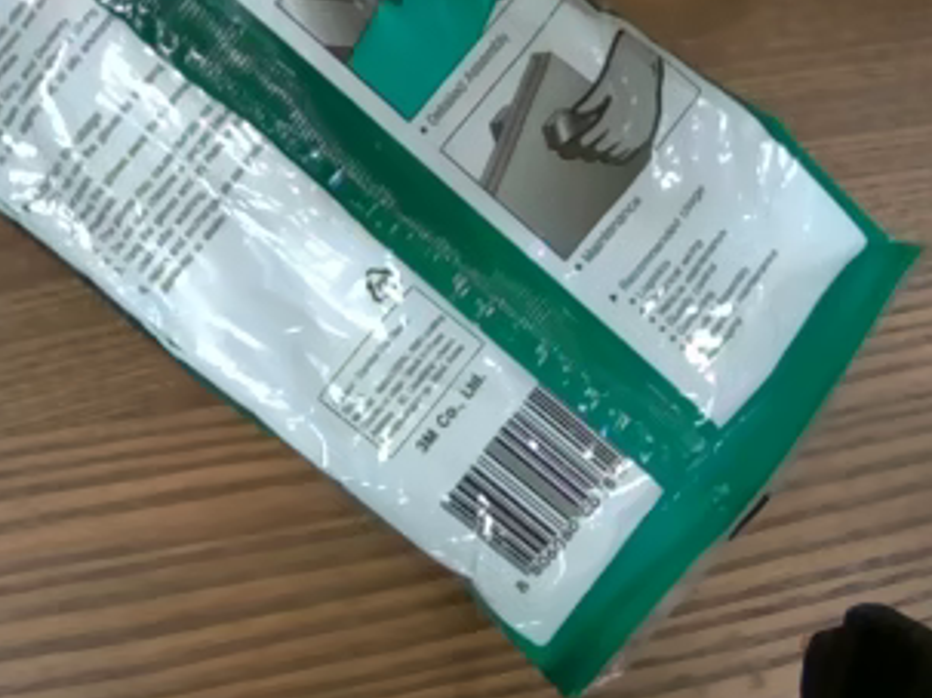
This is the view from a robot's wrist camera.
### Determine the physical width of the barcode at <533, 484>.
Somewhere near 3.5 centimeters.

